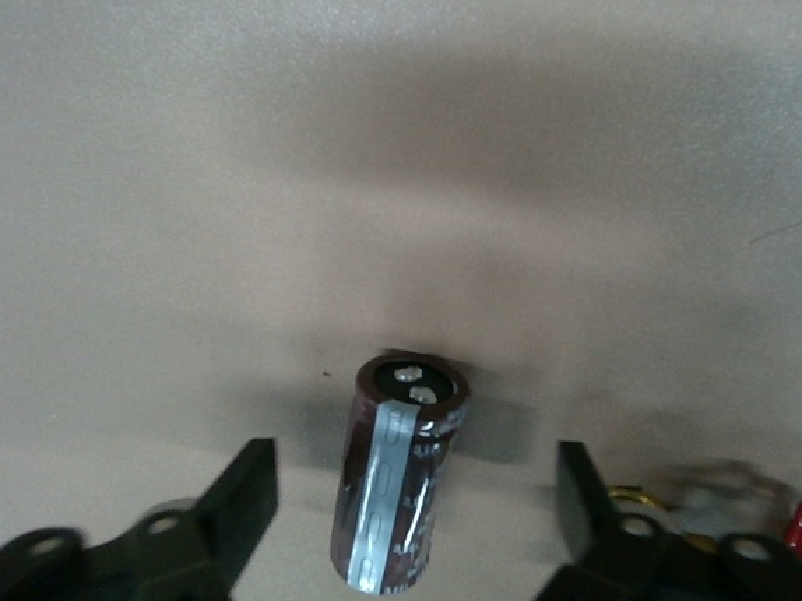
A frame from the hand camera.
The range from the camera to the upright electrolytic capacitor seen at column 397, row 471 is 13.6 centimeters.
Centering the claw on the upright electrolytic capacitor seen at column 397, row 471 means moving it 0.3 centimeters to the left and 1.4 centimeters up.
